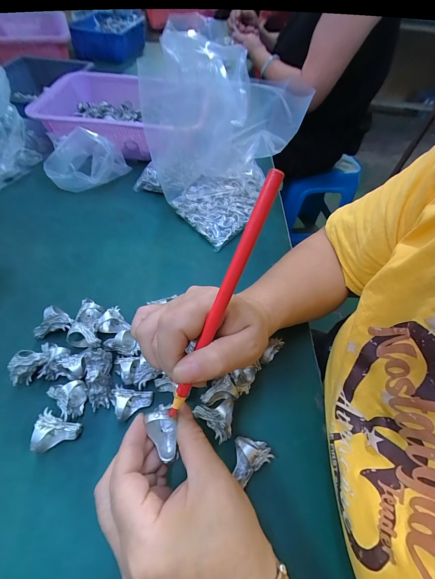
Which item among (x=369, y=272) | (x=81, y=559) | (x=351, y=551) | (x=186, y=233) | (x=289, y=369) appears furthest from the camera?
(x=186, y=233)

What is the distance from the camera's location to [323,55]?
569mm

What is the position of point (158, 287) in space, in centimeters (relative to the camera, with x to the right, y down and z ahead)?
(-8.0, -0.2, 34.8)

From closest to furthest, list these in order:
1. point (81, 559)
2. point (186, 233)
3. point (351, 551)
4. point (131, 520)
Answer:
point (131, 520) < point (351, 551) < point (81, 559) < point (186, 233)

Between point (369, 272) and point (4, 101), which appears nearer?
point (369, 272)

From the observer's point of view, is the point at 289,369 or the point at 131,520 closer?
the point at 131,520

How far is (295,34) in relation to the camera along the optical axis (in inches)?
25.33

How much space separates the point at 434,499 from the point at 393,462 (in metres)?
0.029

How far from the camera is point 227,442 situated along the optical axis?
23.9cm

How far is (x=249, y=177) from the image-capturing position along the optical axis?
1.416 feet

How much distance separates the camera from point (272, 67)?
62.8 centimetres

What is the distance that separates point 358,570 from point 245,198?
414mm

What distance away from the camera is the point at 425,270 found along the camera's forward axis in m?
0.172

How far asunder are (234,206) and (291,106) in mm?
148

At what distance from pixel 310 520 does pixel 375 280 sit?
209 mm

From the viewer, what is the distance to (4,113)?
0.445m

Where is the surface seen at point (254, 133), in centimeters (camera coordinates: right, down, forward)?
(5.0, -21.3, 35.1)

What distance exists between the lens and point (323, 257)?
288 mm

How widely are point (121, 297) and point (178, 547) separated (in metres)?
0.257

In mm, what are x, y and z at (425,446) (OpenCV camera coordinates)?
(129, 97, 160)

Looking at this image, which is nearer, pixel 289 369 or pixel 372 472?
pixel 372 472

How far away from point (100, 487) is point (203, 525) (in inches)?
2.78

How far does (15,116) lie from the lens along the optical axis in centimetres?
45.7
